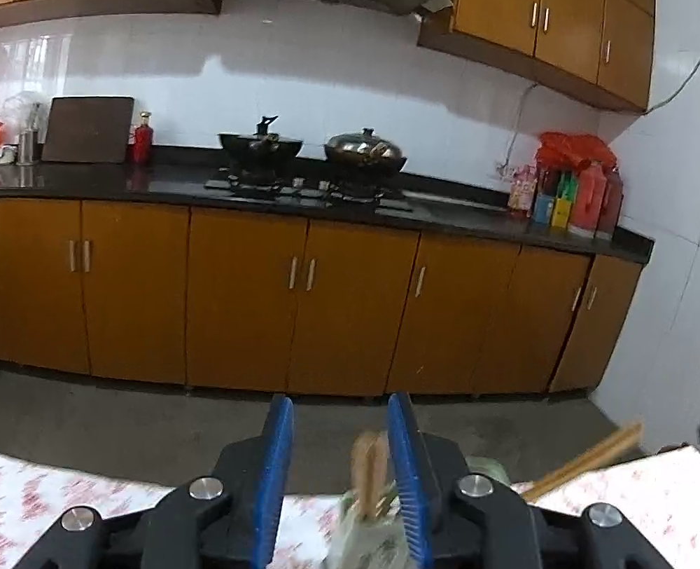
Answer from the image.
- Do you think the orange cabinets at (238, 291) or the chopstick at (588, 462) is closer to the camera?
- The chopstick
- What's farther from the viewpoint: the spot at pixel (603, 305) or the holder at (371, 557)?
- The spot at pixel (603, 305)
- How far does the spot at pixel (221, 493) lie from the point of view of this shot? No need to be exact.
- About 8 cm
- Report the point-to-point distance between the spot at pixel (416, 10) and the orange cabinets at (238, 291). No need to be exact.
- About 141 cm
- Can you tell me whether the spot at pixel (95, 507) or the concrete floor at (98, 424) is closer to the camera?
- The spot at pixel (95, 507)
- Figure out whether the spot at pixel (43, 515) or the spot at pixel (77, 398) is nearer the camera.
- The spot at pixel (43, 515)
